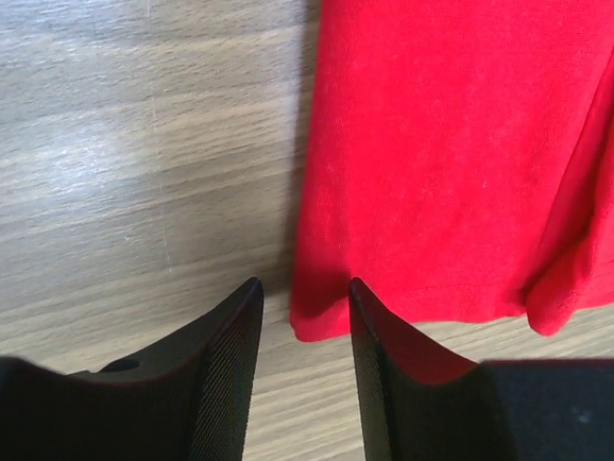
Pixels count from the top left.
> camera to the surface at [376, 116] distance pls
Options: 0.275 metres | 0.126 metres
0.126 metres
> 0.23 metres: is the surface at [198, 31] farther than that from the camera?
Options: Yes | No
No
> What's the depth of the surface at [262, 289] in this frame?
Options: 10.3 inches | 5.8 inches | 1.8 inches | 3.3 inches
5.8 inches
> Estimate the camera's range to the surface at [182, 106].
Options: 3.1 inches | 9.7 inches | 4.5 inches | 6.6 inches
4.5 inches
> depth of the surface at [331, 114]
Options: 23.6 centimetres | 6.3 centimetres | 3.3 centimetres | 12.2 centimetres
12.2 centimetres
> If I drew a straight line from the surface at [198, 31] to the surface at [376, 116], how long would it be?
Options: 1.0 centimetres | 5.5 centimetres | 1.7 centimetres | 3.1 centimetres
5.5 centimetres
